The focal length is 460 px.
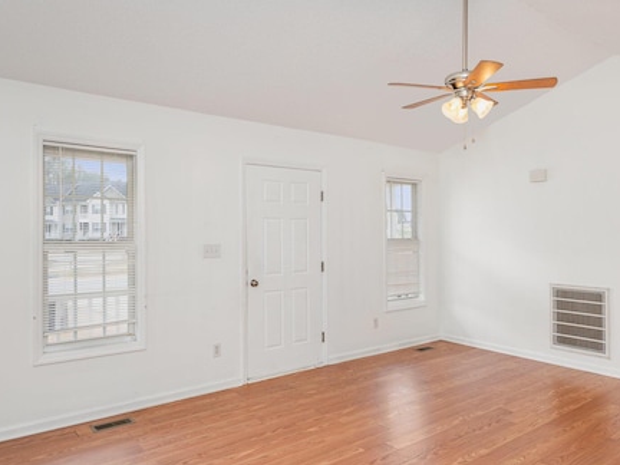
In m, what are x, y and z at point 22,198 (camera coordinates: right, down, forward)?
(-2.02, -0.24, 3.25)

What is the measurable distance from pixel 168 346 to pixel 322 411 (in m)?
1.38

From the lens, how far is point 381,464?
283 cm

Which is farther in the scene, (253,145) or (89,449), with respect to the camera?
(253,145)

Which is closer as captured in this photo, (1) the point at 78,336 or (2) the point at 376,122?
(1) the point at 78,336

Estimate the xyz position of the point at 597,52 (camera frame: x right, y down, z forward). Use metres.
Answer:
(2.64, -1.66, 4.26)

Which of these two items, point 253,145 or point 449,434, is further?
point 253,145

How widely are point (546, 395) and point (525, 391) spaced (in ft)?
0.54

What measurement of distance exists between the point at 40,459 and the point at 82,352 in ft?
2.58

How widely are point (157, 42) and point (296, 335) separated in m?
2.98

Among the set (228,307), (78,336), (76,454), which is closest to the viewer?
(76,454)

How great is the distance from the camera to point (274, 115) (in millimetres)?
4357

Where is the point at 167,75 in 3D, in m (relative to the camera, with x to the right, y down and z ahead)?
(-1.07, -1.18, 3.47)

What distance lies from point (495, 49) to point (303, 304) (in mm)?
2946

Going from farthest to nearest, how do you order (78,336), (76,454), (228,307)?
(228,307)
(78,336)
(76,454)

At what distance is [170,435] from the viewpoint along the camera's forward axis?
10.7ft

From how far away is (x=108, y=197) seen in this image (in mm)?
3679

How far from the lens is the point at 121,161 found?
148 inches

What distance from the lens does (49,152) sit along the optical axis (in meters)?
3.42

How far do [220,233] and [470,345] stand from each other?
3449mm

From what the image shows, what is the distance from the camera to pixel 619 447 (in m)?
3.02

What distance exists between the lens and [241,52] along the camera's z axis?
3365 mm

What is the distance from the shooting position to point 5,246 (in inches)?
125
